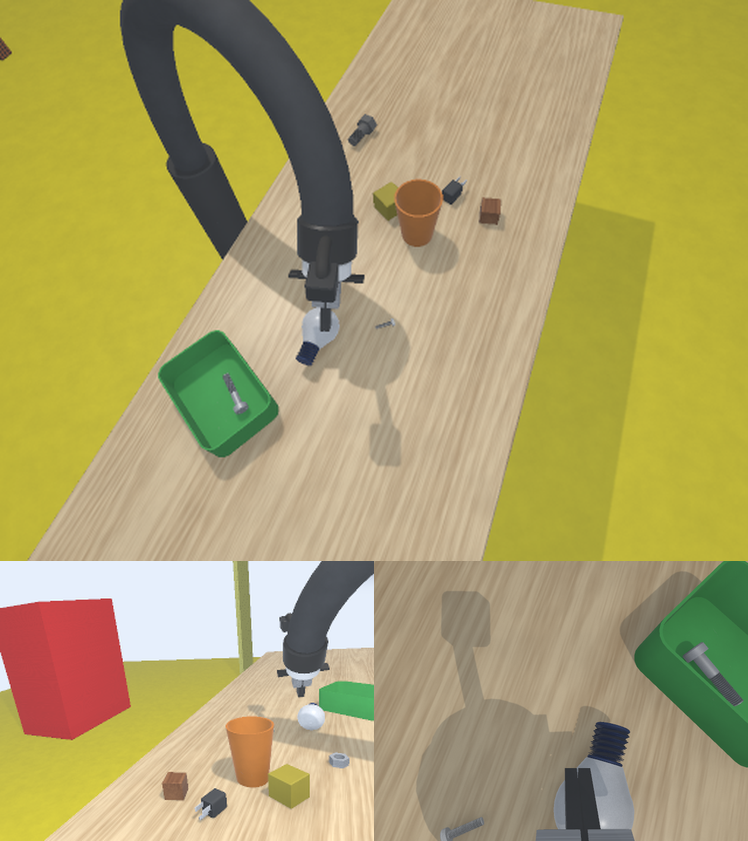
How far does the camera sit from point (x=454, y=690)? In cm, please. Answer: 20.4
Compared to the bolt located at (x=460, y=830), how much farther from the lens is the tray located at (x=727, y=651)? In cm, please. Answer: 5.0
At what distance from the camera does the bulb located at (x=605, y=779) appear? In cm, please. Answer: 15.4
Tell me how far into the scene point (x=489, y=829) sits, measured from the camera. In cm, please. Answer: 18.5
